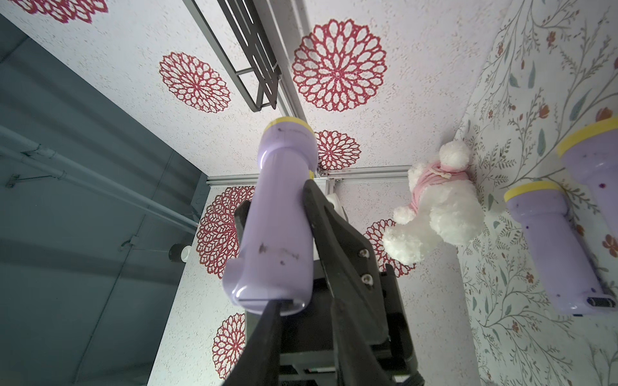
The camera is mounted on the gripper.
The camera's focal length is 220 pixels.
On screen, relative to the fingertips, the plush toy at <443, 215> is higher.
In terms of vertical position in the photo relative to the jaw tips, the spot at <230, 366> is further down.
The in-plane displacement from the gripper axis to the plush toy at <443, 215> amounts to 0.22 meters to the right and 0.10 meters down.
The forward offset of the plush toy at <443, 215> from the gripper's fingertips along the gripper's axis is 0.23 meters.
